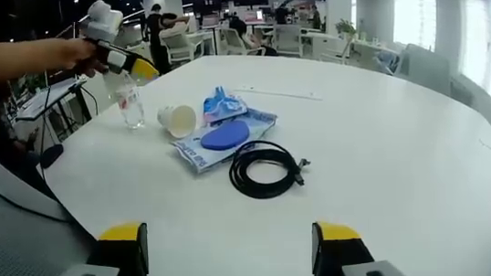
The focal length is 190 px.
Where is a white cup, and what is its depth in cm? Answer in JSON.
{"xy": [179, 119], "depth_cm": 40.2}
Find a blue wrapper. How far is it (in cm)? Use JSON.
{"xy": [223, 104], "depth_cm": 43.3}
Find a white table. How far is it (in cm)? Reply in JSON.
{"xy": [371, 156], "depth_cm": 30.8}
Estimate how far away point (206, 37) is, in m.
3.38
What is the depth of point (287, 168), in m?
0.31
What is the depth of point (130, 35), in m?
4.58
